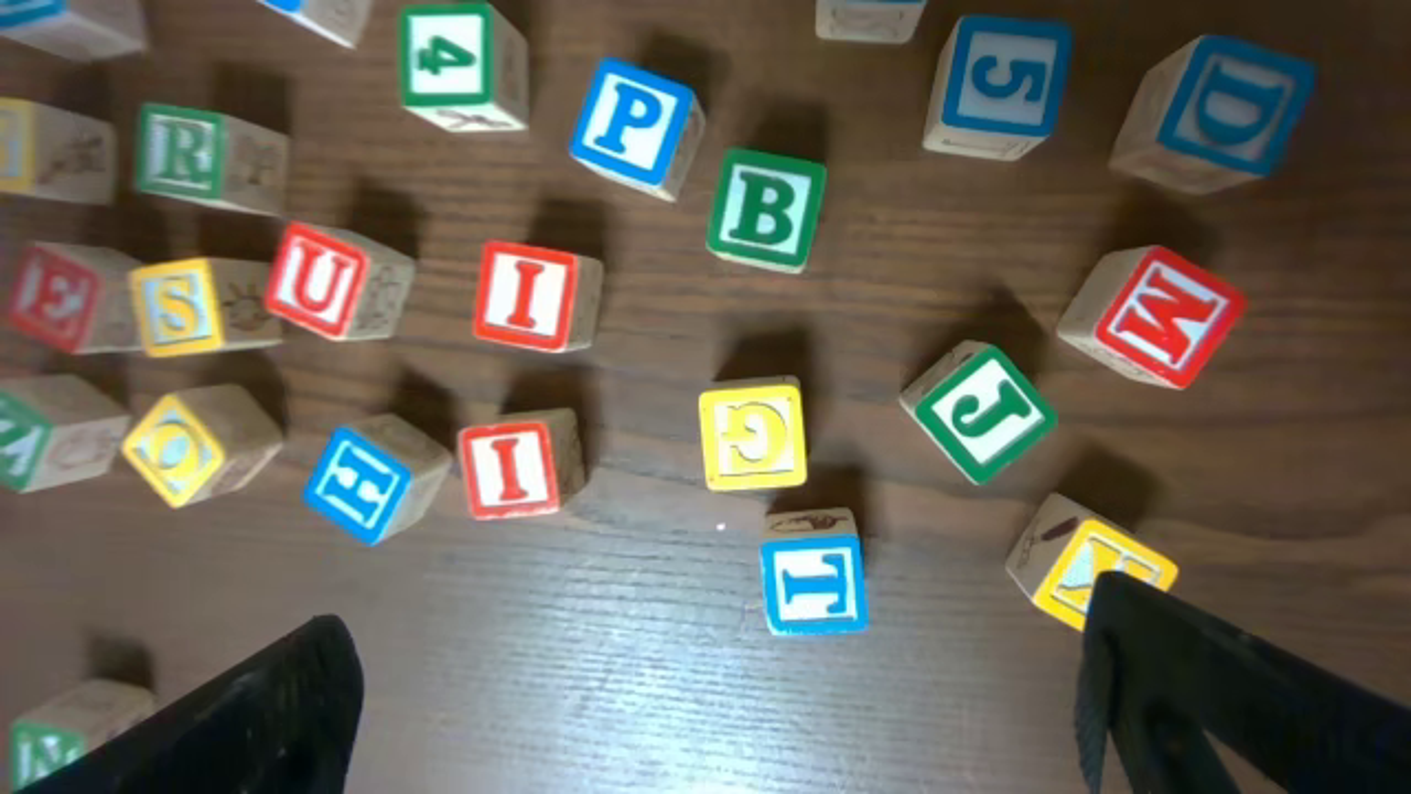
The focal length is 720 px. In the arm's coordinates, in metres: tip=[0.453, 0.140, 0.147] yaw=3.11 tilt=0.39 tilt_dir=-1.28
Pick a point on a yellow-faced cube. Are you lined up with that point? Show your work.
Yellow-faced cube: pixel (752, 409)
Where the gripper would land: (754, 488)
Error right in the image ≈ -0.001 m
Error up in the image ≈ 0.024 m
Image right, in the arm's axes = (cos(yaw), sin(yaw)) = (cos(3.11), sin(3.11)) = (-1.000, 0.032)
Image up, in the arm's axes = (-sin(yaw), cos(yaw)) = (-0.032, -1.000)
Move = error right · image right + error up · image up = -0.001 · (-1.000, 0.032) + 0.024 · (-0.032, -1.000) = (0.000, -0.024) m
New position = tip + move = (0.453, 0.140) + (0.000, -0.024) = (0.453, 0.116) m
Length of the move = √(0.000² + (-0.024)²) = 0.024 m
Lined up (within 0.02 m)? 0.024 ≥ 0.02, so no
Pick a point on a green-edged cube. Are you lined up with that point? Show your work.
Green-edged cube: pixel (772, 186)
Where the gripper would land: (754, 488)
Error right in the image ≈ 0.005 m
Error up in the image ≈ 0.088 m
Image right, in the arm's axes = (cos(yaw), sin(yaw)) = (cos(3.11), sin(3.11)) = (-1.000, 0.032)
Image up, in the arm's axes = (-sin(yaw), cos(yaw)) = (-0.032, -1.000)
Move = error right · image right + error up · image up = 0.005 · (-1.000, 0.032) + 0.088 · (-0.032, -1.000) = (-0.008, -0.088) m
New position = tip + move = (0.453, 0.140) + (-0.008, -0.088) = (0.445, 0.052) m
Length of the move = √((-0.008)² + (-0.088)²) = 0.088 m
Lined up (within 0.02 m)? 0.088 ≥ 0.02, so no
